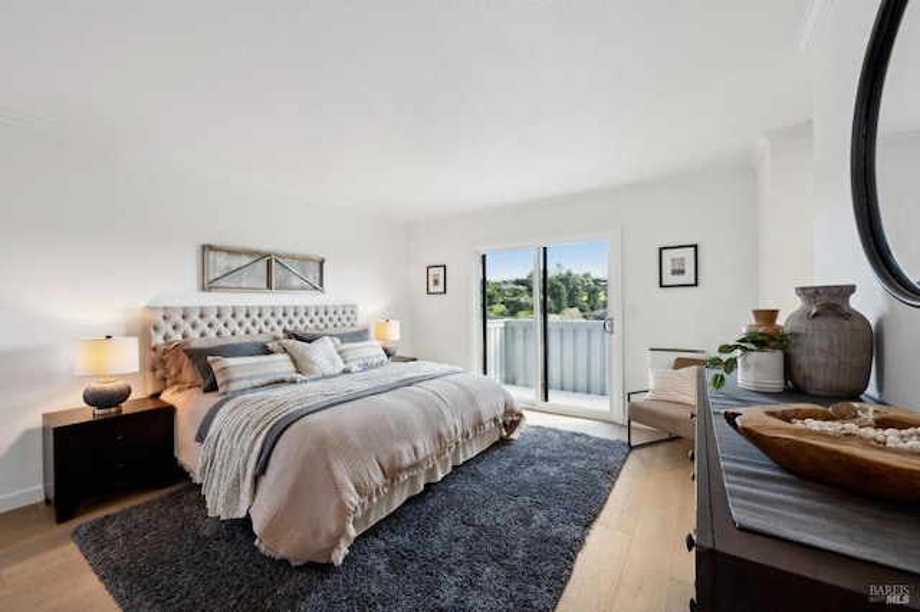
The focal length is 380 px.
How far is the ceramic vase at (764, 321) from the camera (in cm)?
137.5
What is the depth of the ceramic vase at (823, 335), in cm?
106.8
